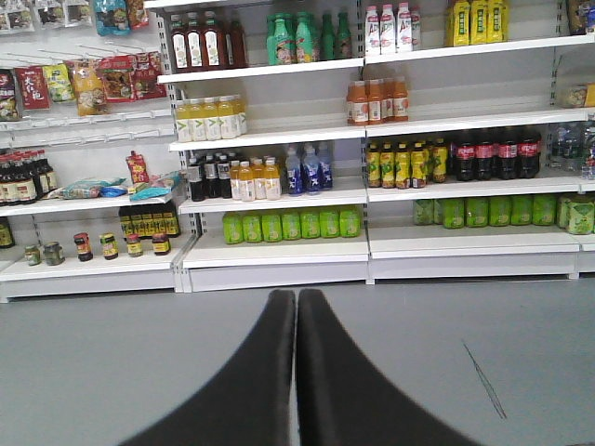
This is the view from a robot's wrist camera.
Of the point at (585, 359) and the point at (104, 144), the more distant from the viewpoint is the point at (104, 144).
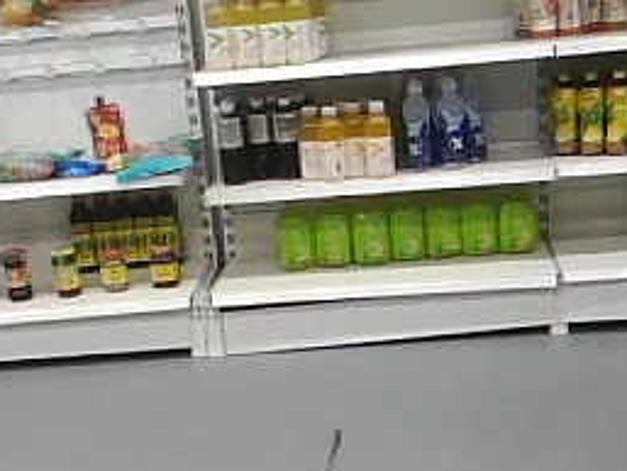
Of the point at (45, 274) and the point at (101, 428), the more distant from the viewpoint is the point at (45, 274).
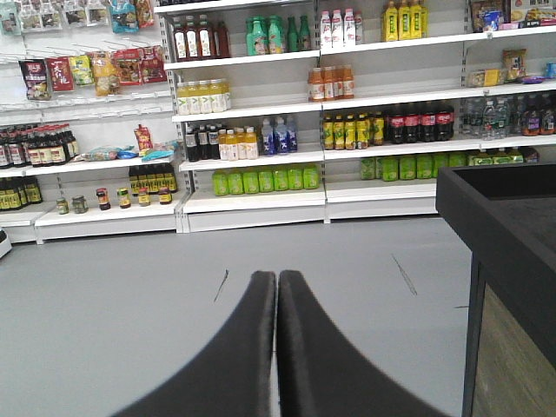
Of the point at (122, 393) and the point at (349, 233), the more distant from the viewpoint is the point at (349, 233).
